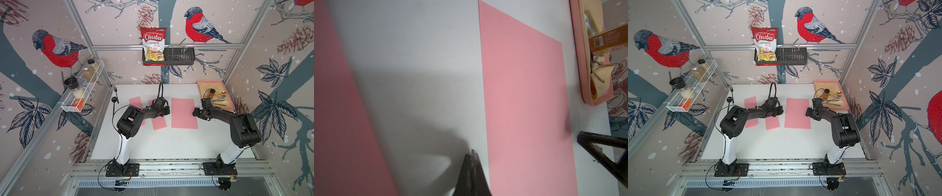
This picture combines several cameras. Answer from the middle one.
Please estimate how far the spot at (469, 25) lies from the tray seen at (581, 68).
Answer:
29.6 centimeters
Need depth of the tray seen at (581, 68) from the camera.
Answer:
25.3 centimeters
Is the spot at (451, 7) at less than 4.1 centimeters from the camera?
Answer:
No
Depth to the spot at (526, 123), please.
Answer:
14.5 centimeters
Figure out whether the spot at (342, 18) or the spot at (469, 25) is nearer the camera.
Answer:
The spot at (342, 18)
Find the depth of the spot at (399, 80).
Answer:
7.7 centimeters
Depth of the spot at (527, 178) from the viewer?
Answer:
13.9 centimeters
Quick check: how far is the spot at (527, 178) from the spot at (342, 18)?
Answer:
21.7 centimeters
